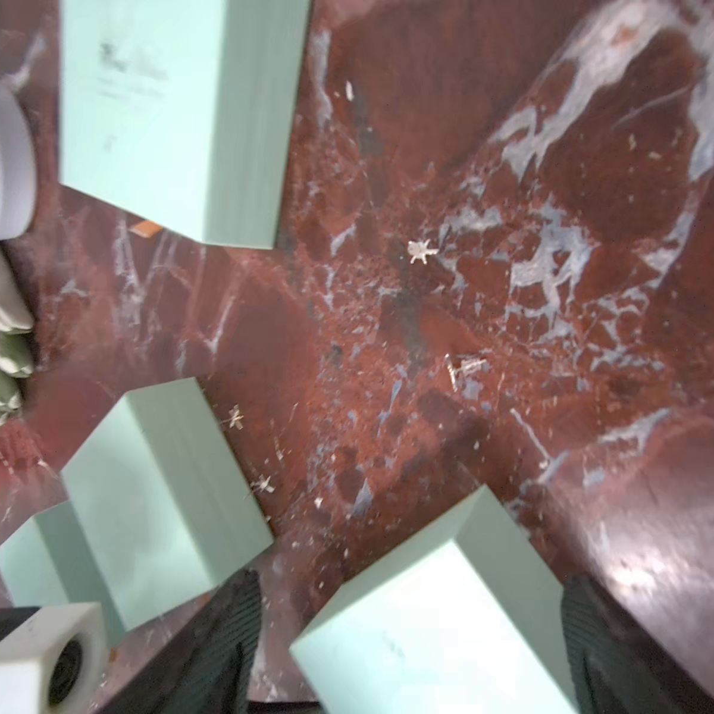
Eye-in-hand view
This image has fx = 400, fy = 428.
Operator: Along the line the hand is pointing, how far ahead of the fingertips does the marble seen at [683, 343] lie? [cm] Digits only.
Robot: 4.2
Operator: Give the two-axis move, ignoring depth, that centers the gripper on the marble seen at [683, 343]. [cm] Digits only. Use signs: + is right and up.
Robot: (+7.8, +4.0)
